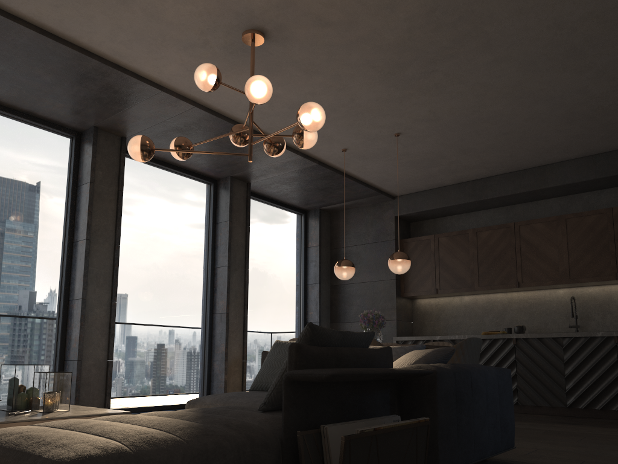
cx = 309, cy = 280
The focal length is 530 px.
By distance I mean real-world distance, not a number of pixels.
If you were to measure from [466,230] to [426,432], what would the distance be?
5451 mm

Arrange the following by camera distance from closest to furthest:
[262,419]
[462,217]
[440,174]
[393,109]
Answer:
1. [262,419]
2. [393,109]
3. [440,174]
4. [462,217]

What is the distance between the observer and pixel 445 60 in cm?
438

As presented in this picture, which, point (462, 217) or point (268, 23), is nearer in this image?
point (268, 23)

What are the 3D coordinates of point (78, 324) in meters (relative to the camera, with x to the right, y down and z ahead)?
(-2.26, 0.43, 5.24)

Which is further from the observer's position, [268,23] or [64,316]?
[64,316]

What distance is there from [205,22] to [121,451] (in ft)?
10.9

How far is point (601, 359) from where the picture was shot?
19.5 feet

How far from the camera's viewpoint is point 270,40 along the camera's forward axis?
4114mm

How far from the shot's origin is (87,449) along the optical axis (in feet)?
5.23

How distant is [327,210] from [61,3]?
5.35m

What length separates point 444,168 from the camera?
684 centimetres

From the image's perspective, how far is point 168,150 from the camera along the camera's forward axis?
3.84 meters

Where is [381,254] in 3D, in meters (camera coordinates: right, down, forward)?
(1.10, -0.39, 8.03)

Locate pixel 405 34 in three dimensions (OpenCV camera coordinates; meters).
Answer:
(0.73, -1.86, 4.03)

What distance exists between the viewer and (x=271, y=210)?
803 cm

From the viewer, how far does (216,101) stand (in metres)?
5.10

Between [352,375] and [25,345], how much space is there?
4.17 metres

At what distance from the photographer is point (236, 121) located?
217 inches

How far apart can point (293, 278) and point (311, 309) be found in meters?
0.56

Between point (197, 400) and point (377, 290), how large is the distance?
183 inches

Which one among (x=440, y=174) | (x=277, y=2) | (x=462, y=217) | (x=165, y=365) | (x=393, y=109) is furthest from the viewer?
(x=462, y=217)

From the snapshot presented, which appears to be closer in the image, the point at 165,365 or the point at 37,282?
the point at 37,282
